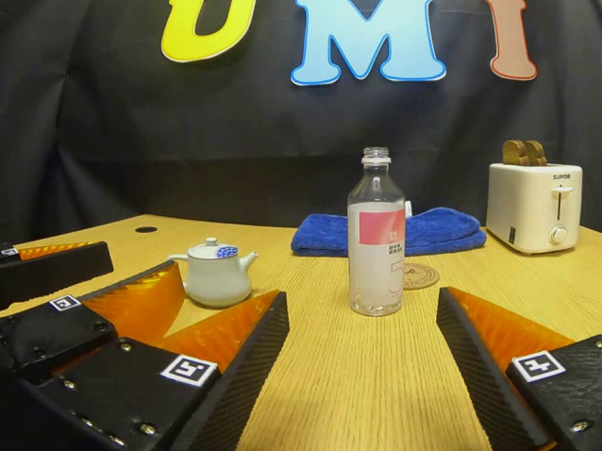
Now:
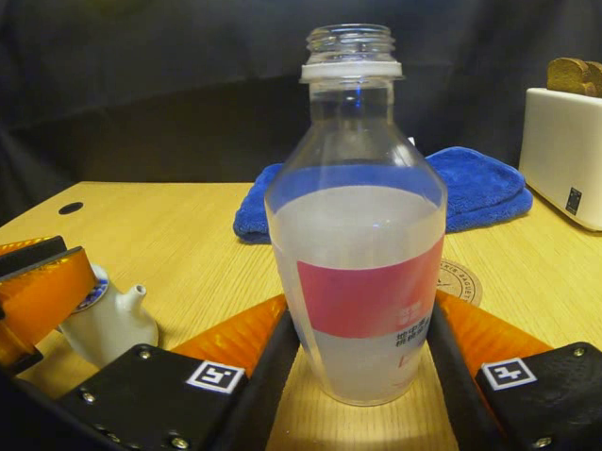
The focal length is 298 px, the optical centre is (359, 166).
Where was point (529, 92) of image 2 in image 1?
[491, 167]
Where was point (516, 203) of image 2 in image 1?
[473, 238]
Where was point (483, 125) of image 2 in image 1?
[465, 193]
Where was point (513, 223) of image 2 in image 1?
[471, 250]
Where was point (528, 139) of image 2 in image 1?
[490, 198]
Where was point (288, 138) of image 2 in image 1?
[324, 196]
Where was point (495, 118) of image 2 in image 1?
[474, 187]
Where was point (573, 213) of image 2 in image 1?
[512, 243]
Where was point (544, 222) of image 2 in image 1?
[494, 250]
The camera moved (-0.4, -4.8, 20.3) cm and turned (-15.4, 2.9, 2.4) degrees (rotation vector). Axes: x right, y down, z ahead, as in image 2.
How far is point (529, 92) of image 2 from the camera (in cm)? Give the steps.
Match in image 1: (491, 167)
Lens distortion: too large to triangulate
Estimated depth ≈ 37.4 cm
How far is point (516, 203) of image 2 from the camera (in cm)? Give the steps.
Match in image 1: (473, 238)
Lens distortion: too large to triangulate
Estimated depth ≈ 30.8 cm
